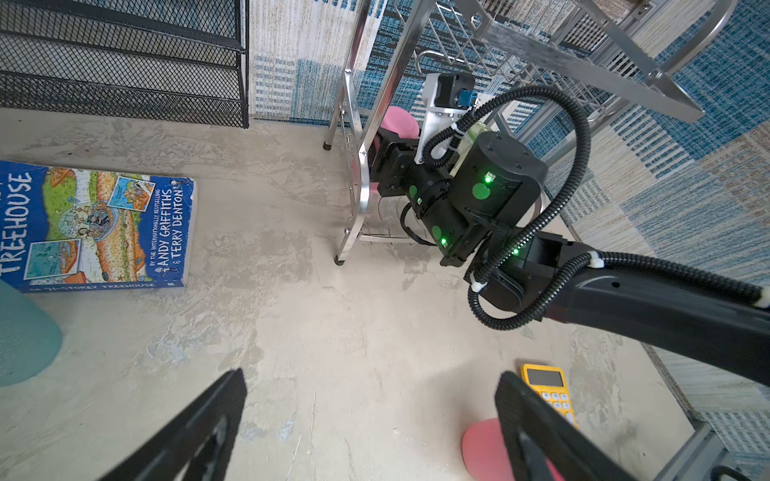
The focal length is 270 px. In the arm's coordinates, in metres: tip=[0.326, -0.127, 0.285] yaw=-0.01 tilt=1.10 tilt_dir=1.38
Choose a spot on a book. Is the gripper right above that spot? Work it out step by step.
Book: pixel (97, 229)
Spot straight below the gripper: (285, 418)
Error right in the picture ≈ -0.236 m
Error up in the picture ≈ 0.166 m
Picture right, in the arm's axes = (cos(yaw), sin(yaw)) = (cos(-0.01), sin(-0.01)) = (1.000, -0.010)
Picture up, in the arm's axes = (-sin(yaw), cos(yaw)) = (0.010, 1.000)
Move = error right * picture right + error up * picture up = -0.236 * (1.000, -0.010) + 0.166 * (0.010, 1.000) = (-0.234, 0.168) m
New position = tip + move = (0.326, -0.127) + (-0.234, 0.168) = (0.092, 0.041) m
Length of the move = sqrt((-0.234)^2 + 0.168^2) = 0.288 m
Lined up (within 0.02 m)? 0.288 >= 0.02, so no
